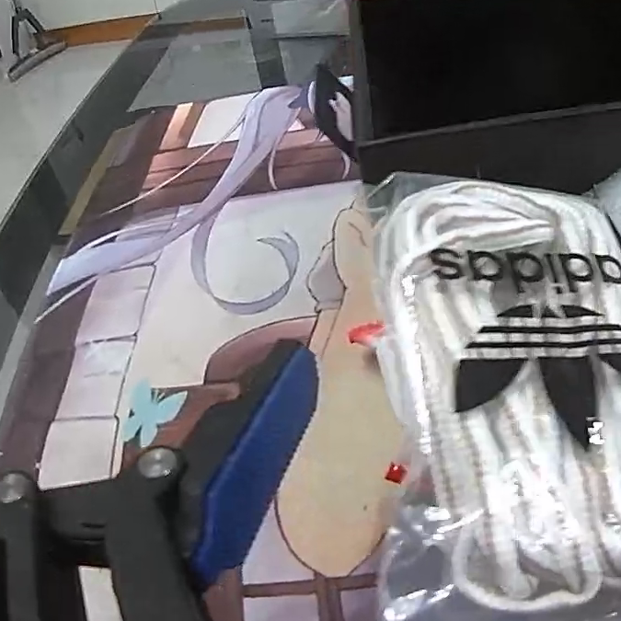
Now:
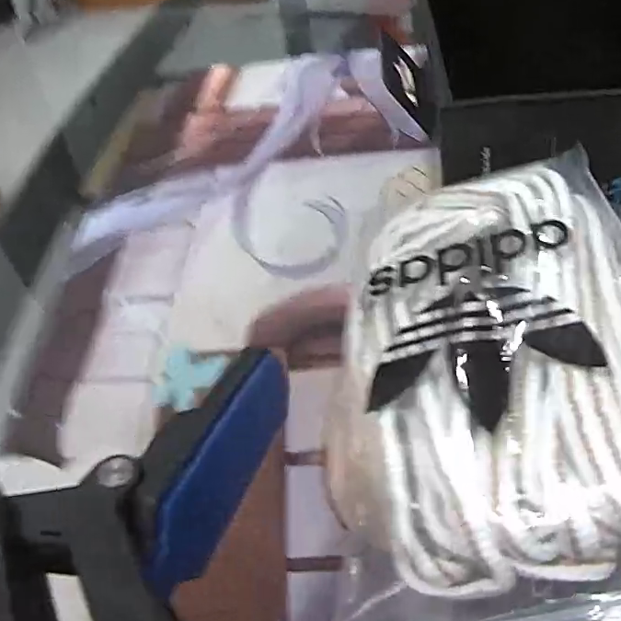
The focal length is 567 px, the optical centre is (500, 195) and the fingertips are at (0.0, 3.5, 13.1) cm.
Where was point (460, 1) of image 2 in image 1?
[393, 30]
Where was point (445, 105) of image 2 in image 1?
[364, 143]
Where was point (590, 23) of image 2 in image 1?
[532, 40]
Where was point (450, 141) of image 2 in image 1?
[370, 178]
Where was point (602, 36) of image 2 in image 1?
[540, 55]
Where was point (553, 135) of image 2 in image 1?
[479, 165]
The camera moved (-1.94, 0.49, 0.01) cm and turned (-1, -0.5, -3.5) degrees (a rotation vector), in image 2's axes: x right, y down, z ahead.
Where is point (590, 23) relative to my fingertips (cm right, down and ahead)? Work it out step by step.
Same point in image 1: (532, 40)
Lens distortion: small
Corrected for the turn = (532, 40) rotated by (1, 0.5, 3.5) degrees = (547, 32)
Shift in x = 547 − 590 = -43 px
Pixels from centre = 547 − 500 = 47 px
Depth = (focal length × move right − pixels from centre × move ahead) / shift = (567 × (-1.94) − 47 × 0.01) / (-43) = (-1099.98 − 0.47) / (-43) = -1100.45 / (-43) = 25.6 cm
Right of the camera ≈ 4.2 cm
Down from the camera ≈ -8.1 cm
Offset = (right, down, depth) − fingertips = (4.2, -8.1, 25.6) − (0.0, 3.5, 13.1) = (4.2, -11.6, 12.5) cm
Is that point where the fingertips would close? no
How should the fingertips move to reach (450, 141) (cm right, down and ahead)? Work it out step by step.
Same point in image 1: (370, 178)
Lens distortion: small
Corrected for the turn = (370, 178) rotated by (1, 0.5, 3.5) degrees = (377, 160)
Shift in x = 377 − 450 = -73 px
Pixels from centre = 377 − 500 = -123 px
Depth = (focal length × move right − pixels from centre × move ahead) / shift = (567 × (-1.94) − (-123) × 0.01) / (-73) = (-1099.98 − (-1.23)) / (-73) = -1098.75 / (-73) = 15.1 cm
Right of the camera = (x − centre x) × depth / focal length = (450 − 500) × 15.1 / 567 = -1.3 cm
Down from the camera = (y − centre y) × depth / focal length = (141 − 195) × 15.1 / 567 = -1.4 cm
Offset = (right, down, depth) − fingertips = (-1.3, -1.4, 15.1) − (0.0, 3.5, 13.1) = (-1.3, -4.9, 2.0) cm
Is that point where the fingertips would close? no
